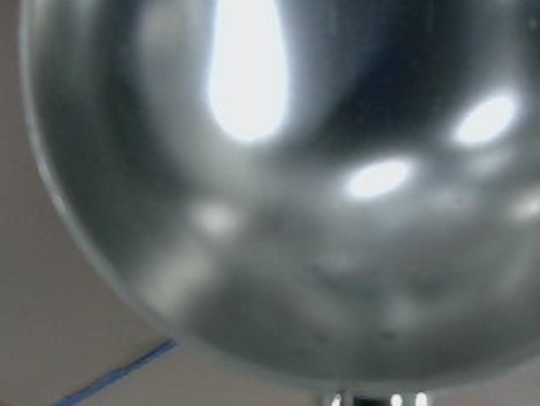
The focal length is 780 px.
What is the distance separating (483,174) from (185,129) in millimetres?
52

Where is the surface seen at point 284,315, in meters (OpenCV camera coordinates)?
(0.002, 0.017, 0.122)

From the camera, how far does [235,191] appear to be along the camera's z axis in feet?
0.441

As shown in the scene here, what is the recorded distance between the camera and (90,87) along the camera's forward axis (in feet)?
0.441

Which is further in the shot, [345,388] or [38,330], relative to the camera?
[38,330]

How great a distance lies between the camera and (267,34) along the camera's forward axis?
0.139 metres

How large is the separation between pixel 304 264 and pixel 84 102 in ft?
0.151

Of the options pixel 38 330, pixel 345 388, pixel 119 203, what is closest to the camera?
pixel 345 388

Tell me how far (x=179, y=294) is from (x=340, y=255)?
0.027 meters

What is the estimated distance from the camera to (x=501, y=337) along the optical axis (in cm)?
12.2

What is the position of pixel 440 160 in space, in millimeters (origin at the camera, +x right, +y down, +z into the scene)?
(30, -7, 137)

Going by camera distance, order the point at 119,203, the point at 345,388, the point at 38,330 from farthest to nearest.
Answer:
the point at 38,330
the point at 119,203
the point at 345,388

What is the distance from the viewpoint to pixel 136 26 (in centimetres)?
13.7

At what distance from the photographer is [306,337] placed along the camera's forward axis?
11.8cm

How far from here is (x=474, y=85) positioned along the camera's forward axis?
139 mm

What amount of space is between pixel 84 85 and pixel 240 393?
431 millimetres

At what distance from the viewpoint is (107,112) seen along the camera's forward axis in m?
0.134

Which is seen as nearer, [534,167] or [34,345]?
[534,167]

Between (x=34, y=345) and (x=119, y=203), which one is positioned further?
(x=34, y=345)

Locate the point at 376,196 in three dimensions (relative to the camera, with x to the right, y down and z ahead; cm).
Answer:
(1.8, -0.1, 13.4)

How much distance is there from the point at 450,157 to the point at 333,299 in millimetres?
35

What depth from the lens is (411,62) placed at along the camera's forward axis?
139 mm

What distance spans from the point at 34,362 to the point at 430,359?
430mm
